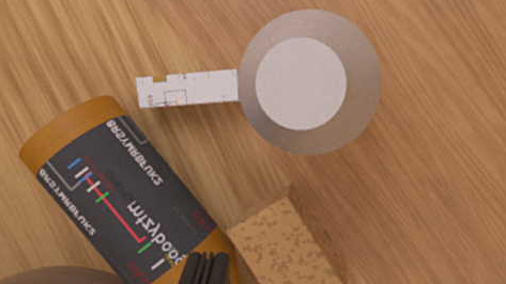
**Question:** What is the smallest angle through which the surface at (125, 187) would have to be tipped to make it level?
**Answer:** About 35 deg.

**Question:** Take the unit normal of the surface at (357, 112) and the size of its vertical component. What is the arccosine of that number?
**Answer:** About 57 deg.

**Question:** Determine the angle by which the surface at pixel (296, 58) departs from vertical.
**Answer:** About 90 deg.

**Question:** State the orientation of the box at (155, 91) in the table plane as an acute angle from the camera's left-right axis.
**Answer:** About 5 deg.

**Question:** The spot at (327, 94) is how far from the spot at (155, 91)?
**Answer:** About 154 mm.

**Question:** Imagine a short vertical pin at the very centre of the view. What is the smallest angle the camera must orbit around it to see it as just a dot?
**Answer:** About 13 deg.

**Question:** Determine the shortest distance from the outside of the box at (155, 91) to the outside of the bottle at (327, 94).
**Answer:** About 16 mm.

